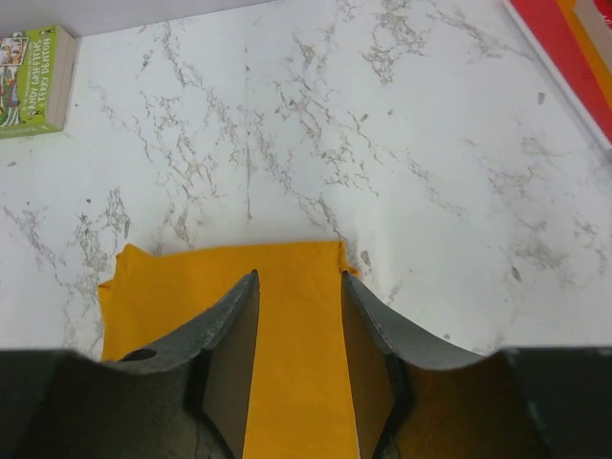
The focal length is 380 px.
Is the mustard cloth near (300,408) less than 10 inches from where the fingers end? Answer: Yes.
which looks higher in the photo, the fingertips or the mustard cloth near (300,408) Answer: The fingertips.
